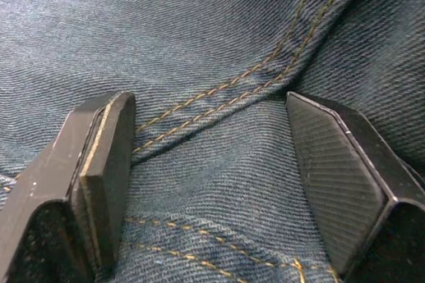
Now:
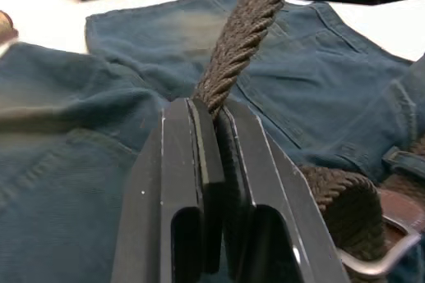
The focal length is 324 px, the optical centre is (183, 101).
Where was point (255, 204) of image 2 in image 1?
on the gripper
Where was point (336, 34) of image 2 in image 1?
out of view
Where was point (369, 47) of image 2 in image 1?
out of view
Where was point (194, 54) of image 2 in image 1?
out of view
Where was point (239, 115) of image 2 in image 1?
on the gripper
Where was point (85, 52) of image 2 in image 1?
out of view
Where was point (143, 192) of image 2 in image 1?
on the gripper
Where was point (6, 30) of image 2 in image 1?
out of view
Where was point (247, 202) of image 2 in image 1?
on the gripper
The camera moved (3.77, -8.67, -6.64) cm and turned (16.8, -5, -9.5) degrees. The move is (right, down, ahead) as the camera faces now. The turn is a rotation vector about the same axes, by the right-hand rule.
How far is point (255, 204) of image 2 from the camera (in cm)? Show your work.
Match in image 1: it moves with the camera, so can't triangulate
Depth by eye ≈ 5.8 cm
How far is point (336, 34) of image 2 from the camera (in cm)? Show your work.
Match in image 1: out of view, so can't triangulate
Depth by eye ≈ 37.0 cm
